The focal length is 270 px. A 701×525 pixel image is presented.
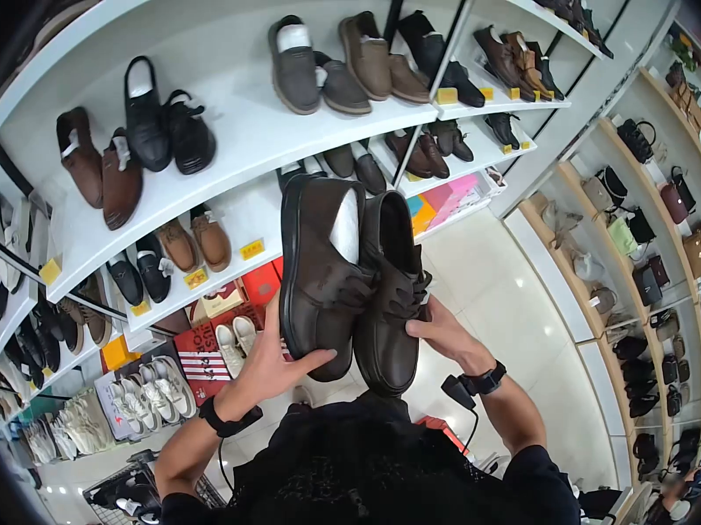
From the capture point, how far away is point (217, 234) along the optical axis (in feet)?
2.517

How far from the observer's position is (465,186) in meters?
1.305

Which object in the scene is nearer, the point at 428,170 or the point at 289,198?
the point at 289,198

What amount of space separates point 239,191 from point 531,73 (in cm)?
127.4

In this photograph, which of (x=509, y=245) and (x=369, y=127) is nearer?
(x=369, y=127)

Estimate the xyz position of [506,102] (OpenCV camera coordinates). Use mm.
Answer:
(536, -562, 702)

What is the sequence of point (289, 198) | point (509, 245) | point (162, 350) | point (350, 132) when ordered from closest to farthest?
1. point (289, 198)
2. point (350, 132)
3. point (162, 350)
4. point (509, 245)

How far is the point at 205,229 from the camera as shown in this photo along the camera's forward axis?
29.40 inches

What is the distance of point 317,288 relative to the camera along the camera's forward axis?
30.5 cm

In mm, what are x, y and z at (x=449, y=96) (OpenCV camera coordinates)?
(273, -470, 619)

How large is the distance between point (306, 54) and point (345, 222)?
426mm

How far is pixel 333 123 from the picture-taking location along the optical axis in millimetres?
540

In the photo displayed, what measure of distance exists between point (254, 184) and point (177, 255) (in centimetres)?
38.1

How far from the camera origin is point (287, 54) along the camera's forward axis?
43.7 centimetres

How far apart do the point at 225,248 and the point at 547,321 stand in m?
2.205

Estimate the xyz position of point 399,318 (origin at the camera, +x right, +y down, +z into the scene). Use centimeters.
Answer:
(5.8, 6.6, 31.3)

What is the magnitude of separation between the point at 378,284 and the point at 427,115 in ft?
1.737

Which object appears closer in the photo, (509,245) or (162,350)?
(162,350)

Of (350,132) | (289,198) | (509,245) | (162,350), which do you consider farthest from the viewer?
(509,245)

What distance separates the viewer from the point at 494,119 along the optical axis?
1137mm

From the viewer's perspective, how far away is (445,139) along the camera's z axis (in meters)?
1.046

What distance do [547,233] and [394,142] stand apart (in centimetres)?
152.5

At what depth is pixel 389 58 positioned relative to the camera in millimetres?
536
